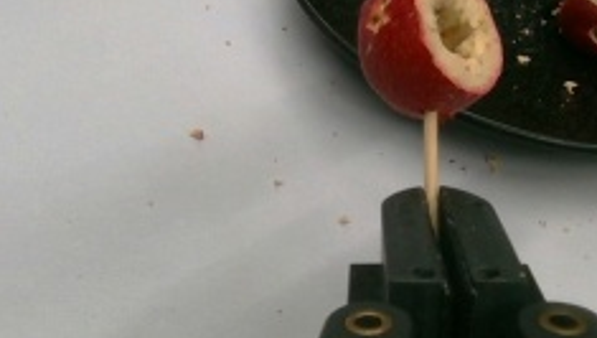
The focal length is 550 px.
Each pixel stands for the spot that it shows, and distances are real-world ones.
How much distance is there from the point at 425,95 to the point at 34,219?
0.396 ft

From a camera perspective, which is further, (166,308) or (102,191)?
(102,191)

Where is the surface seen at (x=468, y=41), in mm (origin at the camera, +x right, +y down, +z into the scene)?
(30, -22, 94)

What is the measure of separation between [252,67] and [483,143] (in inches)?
3.45

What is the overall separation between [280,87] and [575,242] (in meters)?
0.113

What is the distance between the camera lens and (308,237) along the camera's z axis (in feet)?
0.527

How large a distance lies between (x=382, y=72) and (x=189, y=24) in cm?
14.5

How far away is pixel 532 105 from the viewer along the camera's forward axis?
0.178 meters

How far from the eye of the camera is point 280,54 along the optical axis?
0.213m

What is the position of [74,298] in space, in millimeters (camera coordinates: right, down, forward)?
(-56, 33, 148)

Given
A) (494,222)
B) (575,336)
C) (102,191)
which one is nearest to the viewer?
(575,336)

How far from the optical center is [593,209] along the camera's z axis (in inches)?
6.64

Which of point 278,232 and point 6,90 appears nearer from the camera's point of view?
point 278,232

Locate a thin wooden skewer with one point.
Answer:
[428,153]

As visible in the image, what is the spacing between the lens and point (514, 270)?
7.4 centimetres

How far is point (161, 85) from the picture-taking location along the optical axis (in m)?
0.200

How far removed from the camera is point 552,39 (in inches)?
8.37

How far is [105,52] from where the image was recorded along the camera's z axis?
0.210 meters
